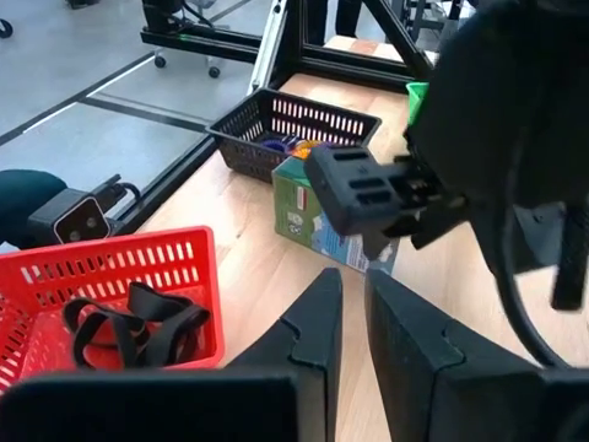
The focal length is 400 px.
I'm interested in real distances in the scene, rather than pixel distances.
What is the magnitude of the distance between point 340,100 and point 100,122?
74.96 inches

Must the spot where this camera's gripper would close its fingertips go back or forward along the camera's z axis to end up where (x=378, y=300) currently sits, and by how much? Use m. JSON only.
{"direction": "back", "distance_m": 0.019}

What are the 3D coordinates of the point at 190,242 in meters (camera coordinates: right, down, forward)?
(-0.077, 0.016, 0.304)

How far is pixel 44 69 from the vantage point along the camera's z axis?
2.542 m

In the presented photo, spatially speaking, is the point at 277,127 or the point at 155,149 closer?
the point at 277,127

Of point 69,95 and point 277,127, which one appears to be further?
point 69,95

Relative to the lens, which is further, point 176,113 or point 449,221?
point 176,113

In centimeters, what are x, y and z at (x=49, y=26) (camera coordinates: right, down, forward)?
(-182.1, -145.3, 306.3)

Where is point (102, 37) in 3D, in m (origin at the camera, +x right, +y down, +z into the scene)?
(-1.372, -1.317, 2.923)

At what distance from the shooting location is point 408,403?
73mm

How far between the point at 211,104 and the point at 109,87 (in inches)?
25.50

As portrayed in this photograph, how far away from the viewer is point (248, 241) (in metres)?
0.369

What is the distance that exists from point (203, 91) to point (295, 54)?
6.181ft

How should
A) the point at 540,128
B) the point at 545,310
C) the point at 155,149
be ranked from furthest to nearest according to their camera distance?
the point at 155,149 > the point at 545,310 > the point at 540,128

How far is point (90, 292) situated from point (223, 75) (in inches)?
94.49

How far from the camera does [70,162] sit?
185.6cm

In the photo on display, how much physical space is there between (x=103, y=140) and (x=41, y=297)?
188.5cm

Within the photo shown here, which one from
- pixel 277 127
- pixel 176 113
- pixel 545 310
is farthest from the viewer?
pixel 176 113

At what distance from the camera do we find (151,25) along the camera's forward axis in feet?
2.263

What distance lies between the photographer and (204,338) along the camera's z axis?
27.5cm

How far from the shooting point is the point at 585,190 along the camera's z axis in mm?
125

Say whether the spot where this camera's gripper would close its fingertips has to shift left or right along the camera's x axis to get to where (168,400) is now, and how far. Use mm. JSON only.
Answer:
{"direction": "left", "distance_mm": 28}

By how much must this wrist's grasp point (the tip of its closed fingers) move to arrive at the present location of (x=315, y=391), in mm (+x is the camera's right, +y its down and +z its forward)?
(-15, 3, -61)

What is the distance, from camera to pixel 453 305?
1.035 feet

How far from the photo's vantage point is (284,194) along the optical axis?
0.345m

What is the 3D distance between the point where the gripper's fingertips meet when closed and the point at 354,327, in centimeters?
20.7

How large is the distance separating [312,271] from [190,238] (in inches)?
4.16
